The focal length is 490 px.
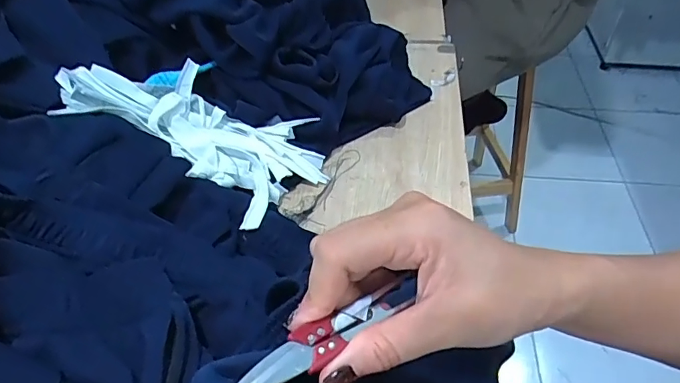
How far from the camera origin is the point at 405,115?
24.72 inches

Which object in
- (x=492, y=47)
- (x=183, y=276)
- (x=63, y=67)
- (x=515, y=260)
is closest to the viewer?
(x=515, y=260)

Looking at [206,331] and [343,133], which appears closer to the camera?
[206,331]

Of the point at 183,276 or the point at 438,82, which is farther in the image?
the point at 438,82

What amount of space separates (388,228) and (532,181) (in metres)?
1.51

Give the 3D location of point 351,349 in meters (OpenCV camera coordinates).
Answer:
(0.005, 0.066, 0.203)

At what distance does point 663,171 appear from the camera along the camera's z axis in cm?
160.7

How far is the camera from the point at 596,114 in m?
1.79

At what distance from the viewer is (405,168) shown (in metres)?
0.56

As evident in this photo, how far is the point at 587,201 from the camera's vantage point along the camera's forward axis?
152.1 centimetres

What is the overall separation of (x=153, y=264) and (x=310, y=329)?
17.5cm

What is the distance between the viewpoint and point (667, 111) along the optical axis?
1.81 metres

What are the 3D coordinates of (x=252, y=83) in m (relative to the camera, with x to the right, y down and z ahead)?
(-0.098, -0.122, 0.549)

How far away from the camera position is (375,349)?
0.661 ft

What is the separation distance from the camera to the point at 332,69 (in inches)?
22.36

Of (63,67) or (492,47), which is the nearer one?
(63,67)

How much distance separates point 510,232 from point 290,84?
3.566 feet

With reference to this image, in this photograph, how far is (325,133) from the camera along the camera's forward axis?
550mm

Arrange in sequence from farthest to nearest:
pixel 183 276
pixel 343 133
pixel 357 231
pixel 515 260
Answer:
pixel 343 133
pixel 183 276
pixel 515 260
pixel 357 231

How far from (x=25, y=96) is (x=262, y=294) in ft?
0.97

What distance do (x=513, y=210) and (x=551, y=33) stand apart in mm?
616

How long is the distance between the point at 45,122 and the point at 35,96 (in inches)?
2.16

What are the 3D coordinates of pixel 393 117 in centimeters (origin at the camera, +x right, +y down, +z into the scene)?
(6.7, -9.3, 61.1)
